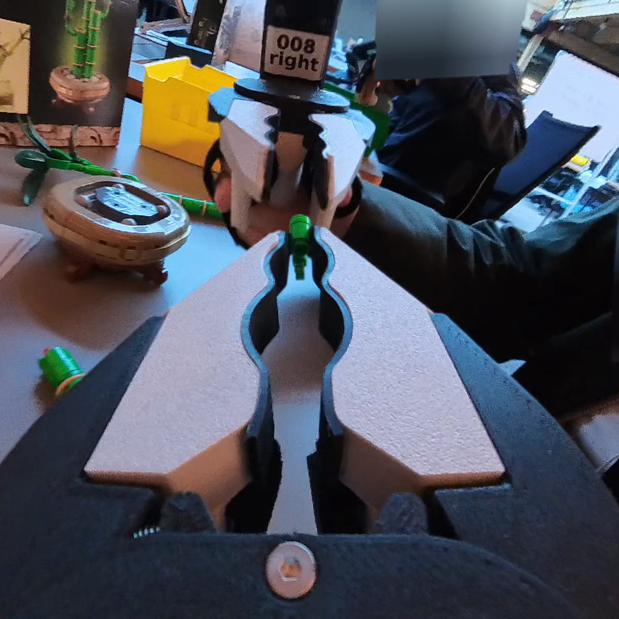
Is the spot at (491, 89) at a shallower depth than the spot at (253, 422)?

no

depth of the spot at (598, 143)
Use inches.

Around 138.5 in.

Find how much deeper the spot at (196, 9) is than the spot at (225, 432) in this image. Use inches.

The gap is 41.6 in.

